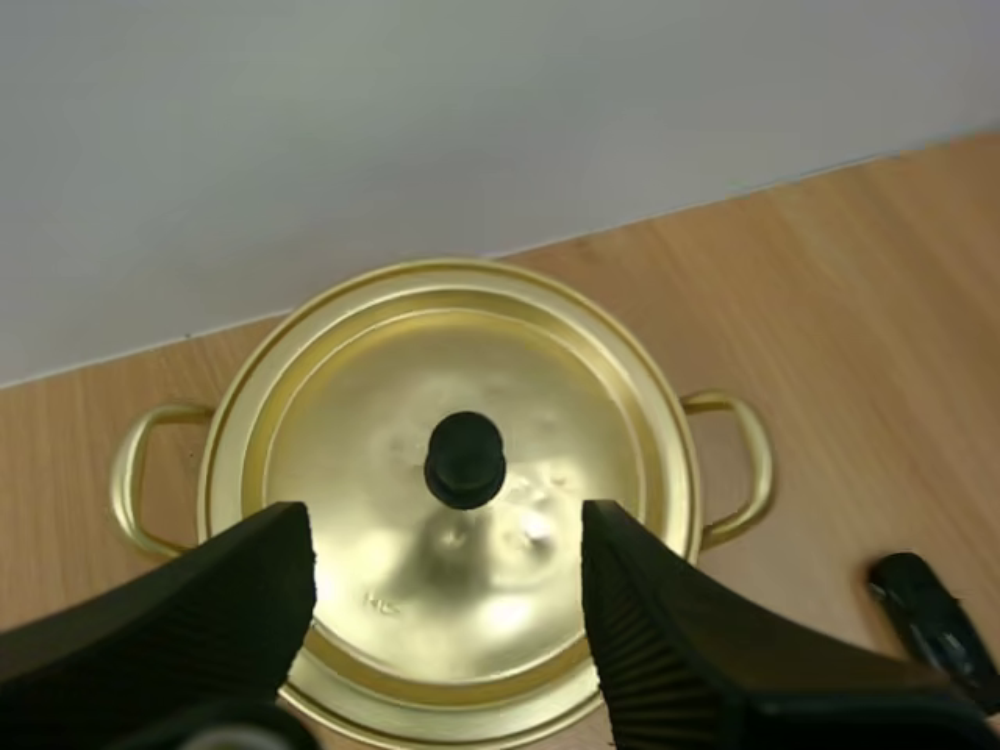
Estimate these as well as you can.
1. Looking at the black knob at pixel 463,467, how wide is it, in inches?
around 0.9 in
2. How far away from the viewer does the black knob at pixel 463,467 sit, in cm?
around 18.0 cm
